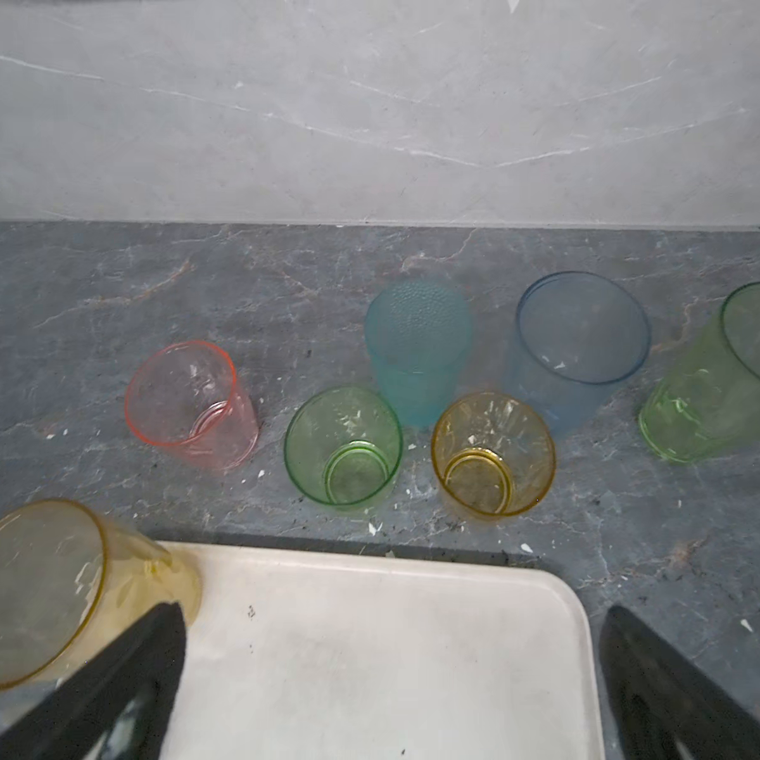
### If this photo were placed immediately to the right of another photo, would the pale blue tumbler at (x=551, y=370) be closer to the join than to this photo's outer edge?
no

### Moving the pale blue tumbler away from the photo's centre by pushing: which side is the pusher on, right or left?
left

